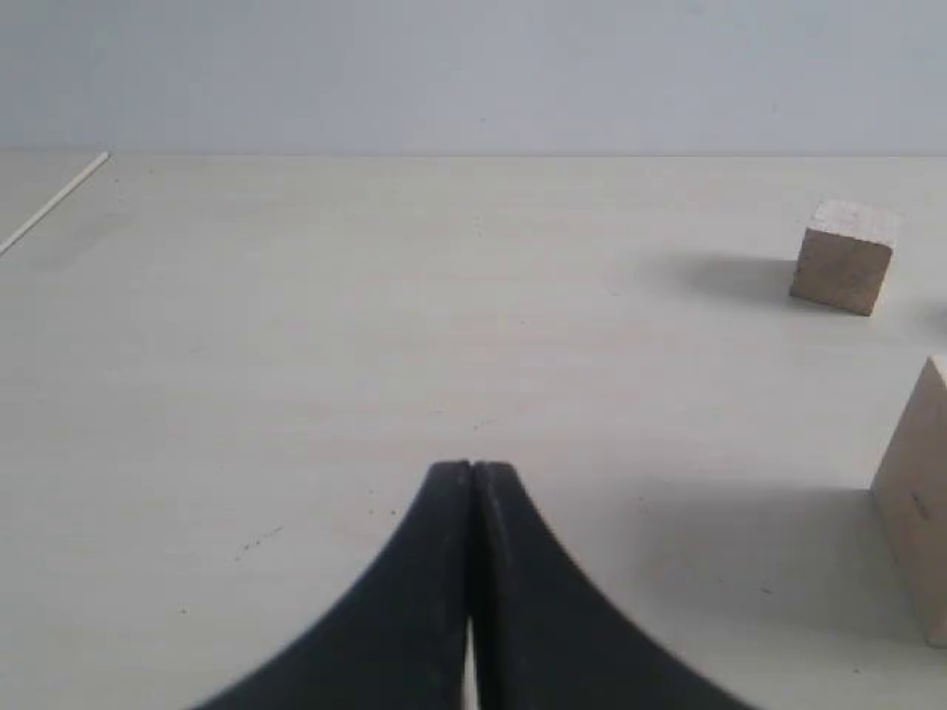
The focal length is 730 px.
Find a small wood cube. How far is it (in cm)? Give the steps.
Location: (847, 250)
Edges: (831, 305), (858, 206)
Size in the image = √((858 - 831)² + (305 - 206)²) = 103 px
Actual size ≈ 6.4 cm
Depth = focal length · actual size / size in the image = 730 · 6.4 / 103 = 45.4 cm
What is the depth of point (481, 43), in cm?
61.8
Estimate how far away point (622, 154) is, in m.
0.668
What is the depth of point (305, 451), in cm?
37.0
